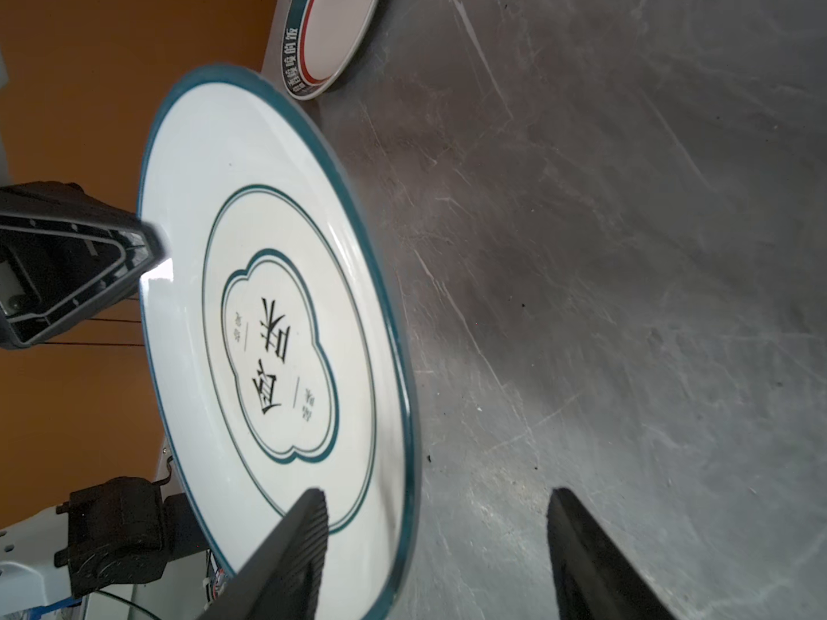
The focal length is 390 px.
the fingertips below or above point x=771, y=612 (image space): above
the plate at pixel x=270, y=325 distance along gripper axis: 56 mm
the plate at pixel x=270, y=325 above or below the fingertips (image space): above
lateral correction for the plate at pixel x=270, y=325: 57 mm left
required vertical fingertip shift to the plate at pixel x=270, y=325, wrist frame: 14 mm up
